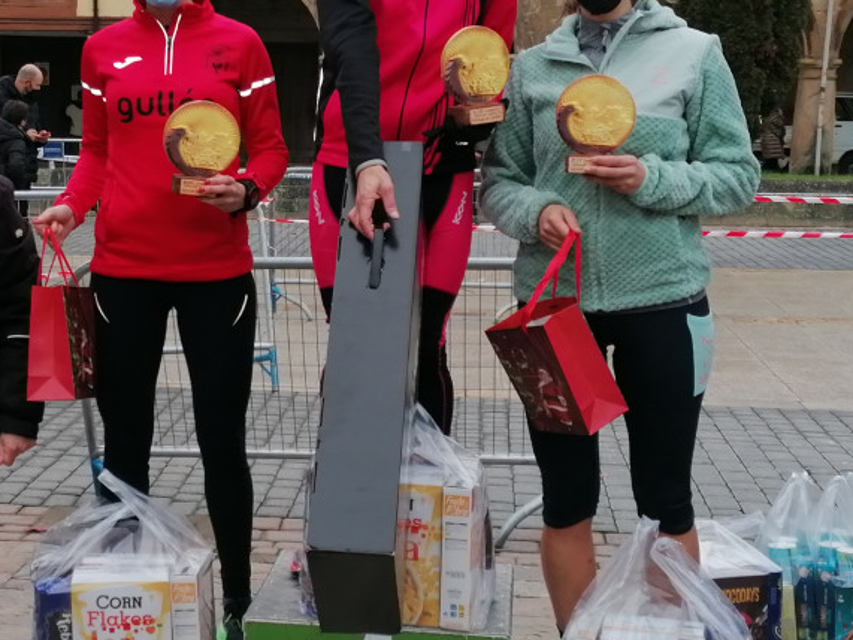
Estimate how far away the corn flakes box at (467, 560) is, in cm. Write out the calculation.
Edge pixels: (477, 470), (476, 630)
Physical span ~ 32.5 cm
Apparent span = sqrt((477 - 476)**2 + (630 - 470)**2) = 160 px
Focal length ~ 1420 px
Depth = focal length * physical span / apparent span = 1420 * 32.5 / 160 = 288.4 cm
